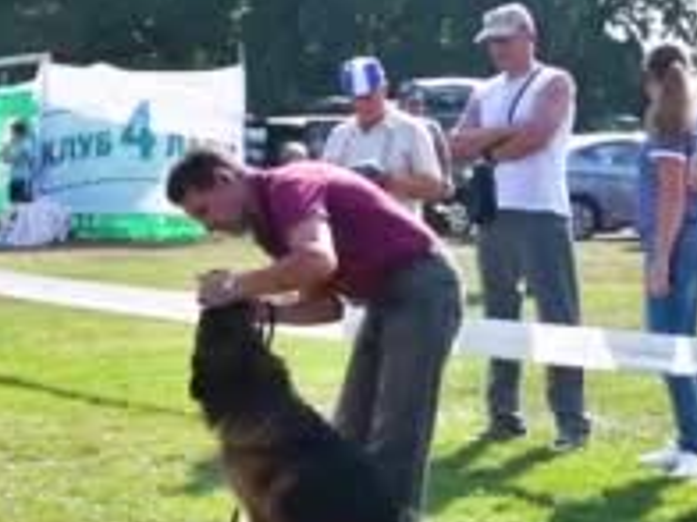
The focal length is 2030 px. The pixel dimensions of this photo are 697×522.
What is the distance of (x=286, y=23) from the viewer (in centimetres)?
5392

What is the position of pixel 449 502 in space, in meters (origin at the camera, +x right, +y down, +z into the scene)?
(0.37, 0.87, 7.37)

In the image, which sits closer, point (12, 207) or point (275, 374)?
point (275, 374)

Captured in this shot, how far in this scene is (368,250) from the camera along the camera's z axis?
19.3 ft

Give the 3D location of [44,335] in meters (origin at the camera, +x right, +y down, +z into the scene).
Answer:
(-1.99, 0.49, 13.28)

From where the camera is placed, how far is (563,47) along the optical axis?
5297 cm

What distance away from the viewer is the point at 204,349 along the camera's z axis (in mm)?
5563

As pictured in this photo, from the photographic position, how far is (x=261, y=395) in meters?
5.52

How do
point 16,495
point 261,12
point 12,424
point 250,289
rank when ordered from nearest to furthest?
point 250,289, point 16,495, point 12,424, point 261,12

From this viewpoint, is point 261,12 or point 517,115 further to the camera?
point 261,12

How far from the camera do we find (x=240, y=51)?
167ft

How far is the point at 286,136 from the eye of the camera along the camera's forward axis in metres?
31.8

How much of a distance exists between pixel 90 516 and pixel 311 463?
198 centimetres

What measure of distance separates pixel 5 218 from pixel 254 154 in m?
7.83

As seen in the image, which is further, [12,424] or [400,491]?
[12,424]

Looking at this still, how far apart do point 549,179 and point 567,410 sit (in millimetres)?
985

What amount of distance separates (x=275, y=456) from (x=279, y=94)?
4922 centimetres

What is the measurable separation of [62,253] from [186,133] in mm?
2928

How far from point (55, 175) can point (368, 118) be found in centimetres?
1632

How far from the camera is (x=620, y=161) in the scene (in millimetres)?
26480

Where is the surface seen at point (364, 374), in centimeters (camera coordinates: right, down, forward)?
(5, 35, 617)

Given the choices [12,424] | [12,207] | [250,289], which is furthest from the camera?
[12,207]

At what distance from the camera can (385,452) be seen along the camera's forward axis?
19.7 feet
